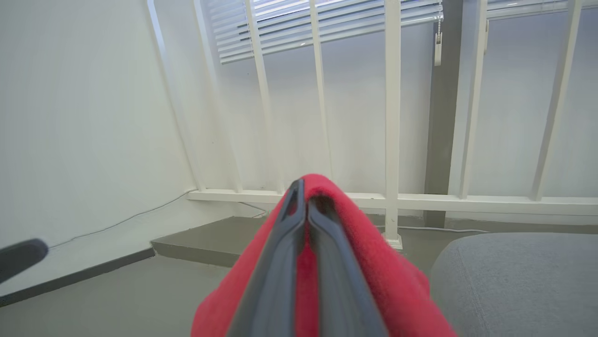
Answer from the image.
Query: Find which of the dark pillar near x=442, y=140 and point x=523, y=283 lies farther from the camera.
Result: The dark pillar near x=442, y=140.
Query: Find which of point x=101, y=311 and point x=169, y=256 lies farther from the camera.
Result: Point x=169, y=256.
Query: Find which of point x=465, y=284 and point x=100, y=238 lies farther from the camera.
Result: Point x=100, y=238.
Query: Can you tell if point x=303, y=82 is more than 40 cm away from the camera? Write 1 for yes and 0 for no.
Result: 1
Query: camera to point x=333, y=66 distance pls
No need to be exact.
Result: 89 cm.
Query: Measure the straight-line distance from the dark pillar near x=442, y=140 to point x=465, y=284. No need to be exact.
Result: 59 cm.
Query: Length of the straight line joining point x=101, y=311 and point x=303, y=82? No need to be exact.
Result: 113 cm.
